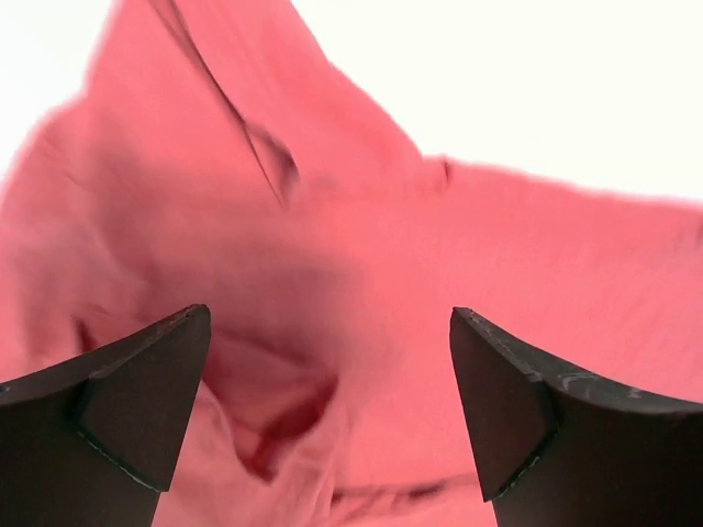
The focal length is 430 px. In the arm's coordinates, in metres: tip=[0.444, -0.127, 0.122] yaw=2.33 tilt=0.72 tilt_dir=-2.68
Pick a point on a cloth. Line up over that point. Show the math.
Cloth: at (221, 172)
Spot straight below the gripper: (290, 262)
Error right in the image: about -0.035 m
Error up in the image: about 0.050 m
Image right, in the arm's axes = (cos(yaw), sin(yaw)) = (cos(2.33), sin(2.33)) = (-0.688, 0.725)
Image up, in the arm's axes = (-sin(yaw), cos(yaw)) = (-0.725, -0.688)
Move = error right * image right + error up * image up = -0.035 * (-0.688, 0.725) + 0.050 * (-0.725, -0.688) = (-0.012, -0.060) m
Target = tip + move = (0.444, -0.127) + (-0.012, -0.060) = (0.432, -0.187) m
Distance to move = sqrt((-0.012)^2 + (-0.060)^2) = 0.061 m
Already lined up (within 0.02 m)? 0.061 >= 0.02, so no
